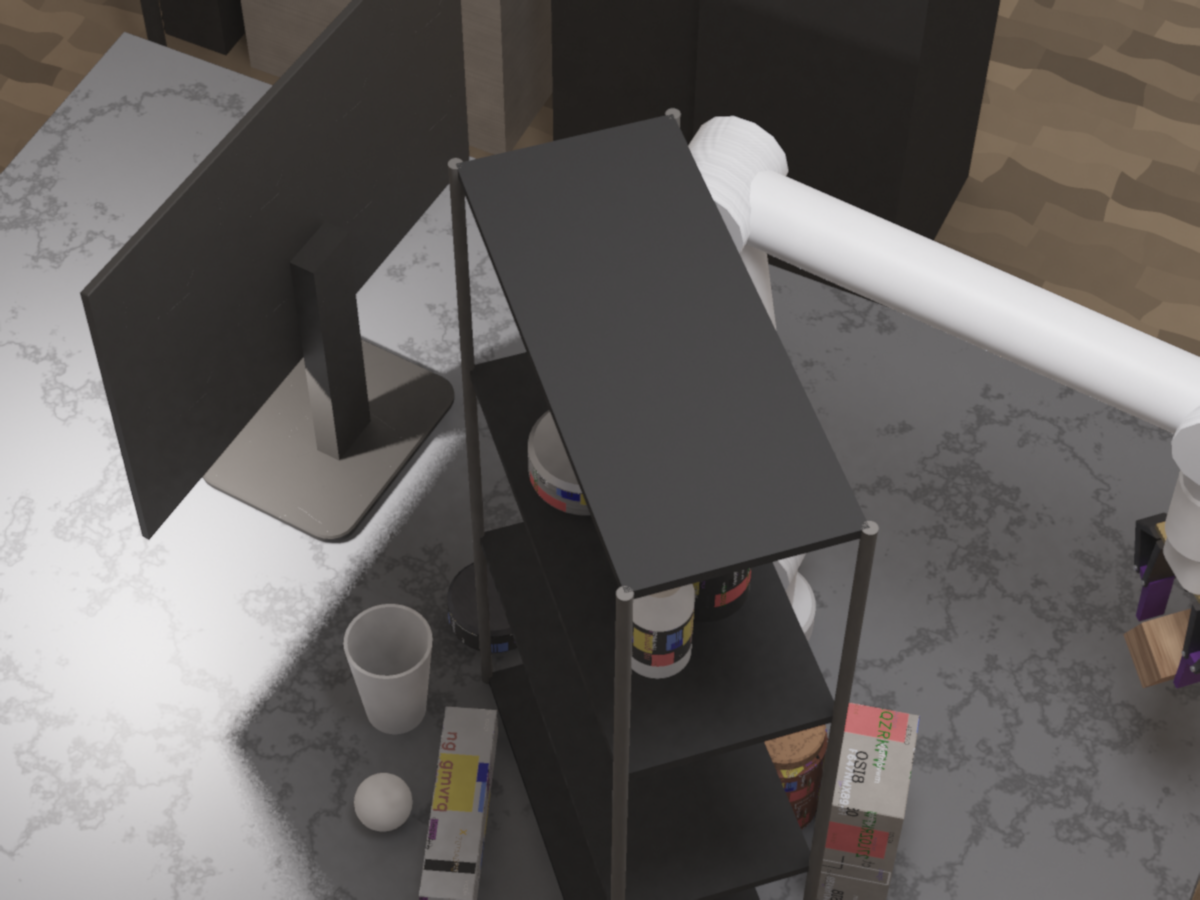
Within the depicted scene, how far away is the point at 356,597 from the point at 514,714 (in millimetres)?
197

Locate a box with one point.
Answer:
(868, 804)

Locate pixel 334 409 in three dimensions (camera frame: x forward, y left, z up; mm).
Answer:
(2247, 246, 38)

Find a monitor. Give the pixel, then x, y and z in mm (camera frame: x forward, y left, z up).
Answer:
(288, 284), at (2116, 272, 144)

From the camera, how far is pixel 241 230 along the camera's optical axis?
1.998m

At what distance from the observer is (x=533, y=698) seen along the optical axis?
2149mm

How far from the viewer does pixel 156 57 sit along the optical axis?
2647 mm

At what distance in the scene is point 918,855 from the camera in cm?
206.8

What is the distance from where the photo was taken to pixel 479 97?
376.1 cm

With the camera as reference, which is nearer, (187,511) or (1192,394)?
(1192,394)

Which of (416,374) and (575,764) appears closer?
(575,764)

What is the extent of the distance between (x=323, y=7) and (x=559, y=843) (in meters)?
2.028

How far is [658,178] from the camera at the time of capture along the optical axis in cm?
163.4

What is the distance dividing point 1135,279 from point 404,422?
1714mm

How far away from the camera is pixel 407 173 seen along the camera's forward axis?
224.0 cm

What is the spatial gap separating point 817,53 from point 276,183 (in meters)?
1.358

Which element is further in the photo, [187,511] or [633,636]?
[187,511]

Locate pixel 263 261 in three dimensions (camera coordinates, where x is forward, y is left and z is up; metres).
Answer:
(2.056, 0.285, 0.160)

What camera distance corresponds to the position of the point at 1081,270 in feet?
12.178
